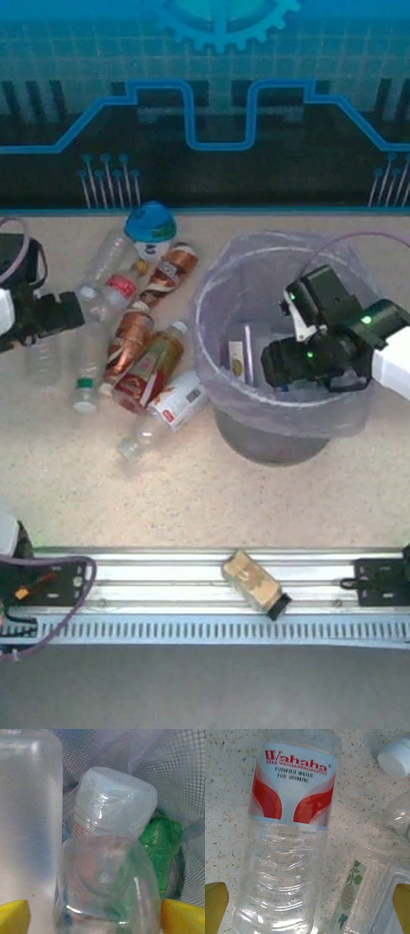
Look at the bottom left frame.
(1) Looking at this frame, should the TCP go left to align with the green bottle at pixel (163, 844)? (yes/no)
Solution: No.
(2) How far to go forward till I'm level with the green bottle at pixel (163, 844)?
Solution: 97 mm.
